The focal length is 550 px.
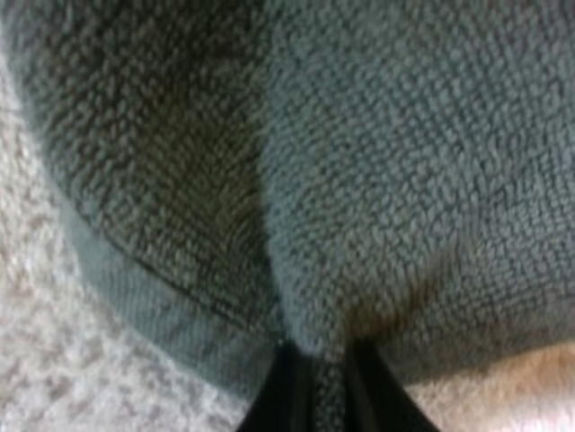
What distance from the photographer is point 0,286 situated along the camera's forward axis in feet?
0.367

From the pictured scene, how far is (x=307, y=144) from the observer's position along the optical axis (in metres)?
0.102

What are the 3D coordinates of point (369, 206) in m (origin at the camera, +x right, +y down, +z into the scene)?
(0.014, -0.004, 0.106)

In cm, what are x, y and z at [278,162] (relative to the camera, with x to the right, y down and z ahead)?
(-0.4, -1.2, 10.3)

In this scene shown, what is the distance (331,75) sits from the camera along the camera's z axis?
99 mm

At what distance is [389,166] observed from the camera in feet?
0.340

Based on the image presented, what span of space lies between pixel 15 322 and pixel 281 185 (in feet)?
0.217

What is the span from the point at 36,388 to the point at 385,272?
0.083 m

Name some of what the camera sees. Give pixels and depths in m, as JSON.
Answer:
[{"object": "spread towel", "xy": [395, 162], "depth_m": 0.103}]

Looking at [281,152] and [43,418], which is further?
[43,418]

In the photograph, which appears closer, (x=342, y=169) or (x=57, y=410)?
(x=342, y=169)

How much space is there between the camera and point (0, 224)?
103mm

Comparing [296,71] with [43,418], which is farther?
[43,418]

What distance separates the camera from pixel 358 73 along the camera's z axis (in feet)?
0.324

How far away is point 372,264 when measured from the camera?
107mm

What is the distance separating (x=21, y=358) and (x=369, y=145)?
90 mm

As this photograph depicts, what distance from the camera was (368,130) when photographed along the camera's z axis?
102 mm

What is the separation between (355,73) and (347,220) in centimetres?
2.8
